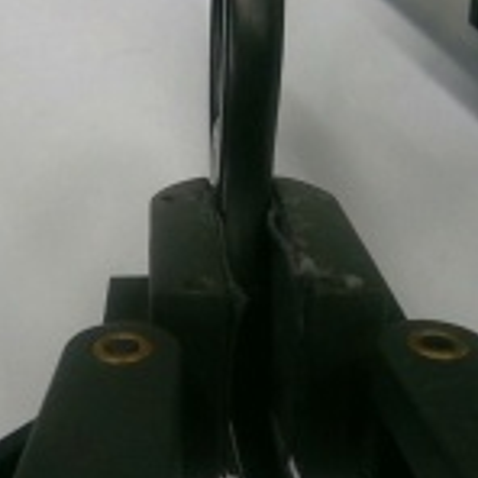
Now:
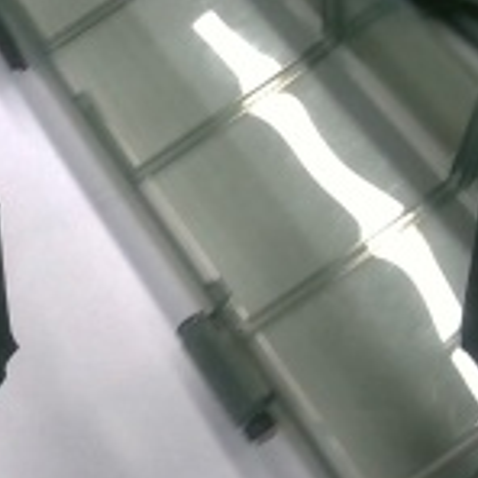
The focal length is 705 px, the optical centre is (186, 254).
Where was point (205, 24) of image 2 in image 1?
out of view
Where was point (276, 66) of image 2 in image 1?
out of view
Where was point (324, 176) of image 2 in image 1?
out of view
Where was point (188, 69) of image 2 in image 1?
out of view
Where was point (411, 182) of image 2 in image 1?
out of view
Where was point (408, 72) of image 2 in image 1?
out of view
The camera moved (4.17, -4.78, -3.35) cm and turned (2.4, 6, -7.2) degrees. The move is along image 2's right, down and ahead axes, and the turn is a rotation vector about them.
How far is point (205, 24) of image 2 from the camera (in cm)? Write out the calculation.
Match in image 1: out of view, so can't triangulate
Depth by eye ≈ 19.0 cm
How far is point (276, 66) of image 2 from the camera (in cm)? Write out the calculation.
Match in image 1: out of view, so can't triangulate
Depth by eye ≈ 18.2 cm
